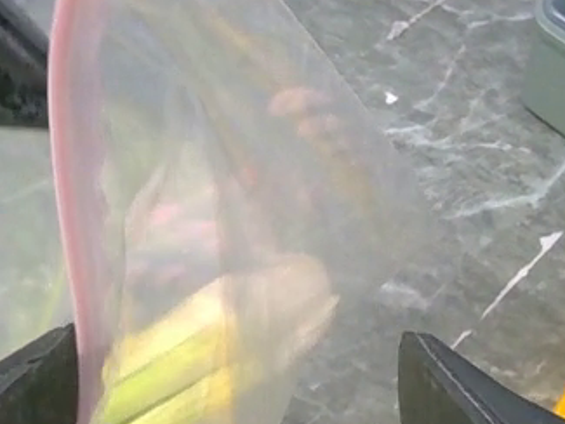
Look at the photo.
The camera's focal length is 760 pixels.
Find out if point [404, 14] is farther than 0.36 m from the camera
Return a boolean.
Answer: True
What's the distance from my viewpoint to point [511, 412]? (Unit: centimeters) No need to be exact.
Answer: 10 cm.
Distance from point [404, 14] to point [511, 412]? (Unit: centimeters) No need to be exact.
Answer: 64 cm.
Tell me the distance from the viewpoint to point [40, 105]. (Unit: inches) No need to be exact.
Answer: 7 in.
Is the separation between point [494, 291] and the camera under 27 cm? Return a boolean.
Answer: False
